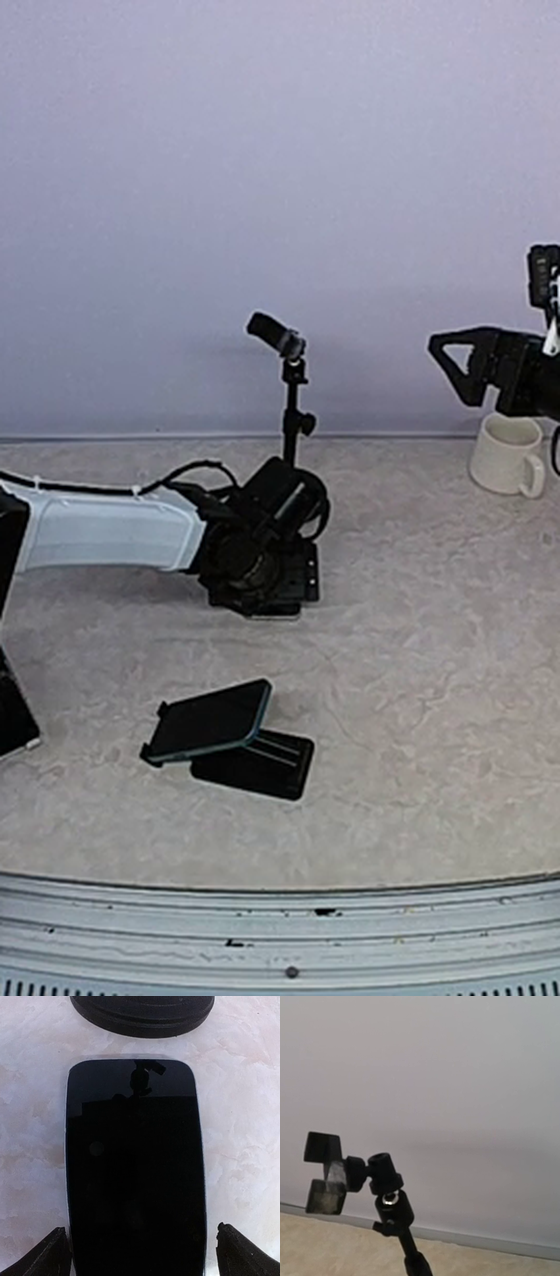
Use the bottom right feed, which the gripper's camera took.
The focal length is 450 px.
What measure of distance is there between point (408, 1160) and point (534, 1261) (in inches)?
8.31

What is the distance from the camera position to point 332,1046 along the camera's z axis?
55.2cm

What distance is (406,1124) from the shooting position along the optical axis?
1.877 feet

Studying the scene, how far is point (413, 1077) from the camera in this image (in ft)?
1.715

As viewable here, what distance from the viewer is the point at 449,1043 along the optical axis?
0.476 meters

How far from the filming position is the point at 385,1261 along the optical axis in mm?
618

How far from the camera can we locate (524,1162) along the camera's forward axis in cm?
52.0

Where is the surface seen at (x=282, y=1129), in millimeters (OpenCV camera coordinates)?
(-224, -12, 708)

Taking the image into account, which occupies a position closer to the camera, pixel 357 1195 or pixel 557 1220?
pixel 557 1220

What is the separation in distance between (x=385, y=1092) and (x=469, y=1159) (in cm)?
13.4

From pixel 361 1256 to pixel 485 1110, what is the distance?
0.292 meters

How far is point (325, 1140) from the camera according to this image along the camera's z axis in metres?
0.334

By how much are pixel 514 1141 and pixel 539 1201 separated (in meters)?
0.091

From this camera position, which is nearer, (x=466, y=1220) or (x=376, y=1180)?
(x=376, y=1180)

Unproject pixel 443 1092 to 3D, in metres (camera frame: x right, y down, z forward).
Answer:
(0.027, -0.049, 0.516)

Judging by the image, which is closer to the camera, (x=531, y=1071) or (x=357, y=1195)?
(x=531, y=1071)

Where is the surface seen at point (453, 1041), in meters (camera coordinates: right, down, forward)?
(0.036, -0.099, 0.473)

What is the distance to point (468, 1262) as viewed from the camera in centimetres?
57.5

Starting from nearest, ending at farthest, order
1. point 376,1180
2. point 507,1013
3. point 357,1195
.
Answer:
1. point 376,1180
2. point 507,1013
3. point 357,1195

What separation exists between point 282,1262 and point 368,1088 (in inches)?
12.58

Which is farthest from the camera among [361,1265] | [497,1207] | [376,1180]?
[361,1265]

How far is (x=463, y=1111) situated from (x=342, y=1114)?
0.616 ft

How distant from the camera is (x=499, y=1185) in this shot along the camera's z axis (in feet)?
1.830
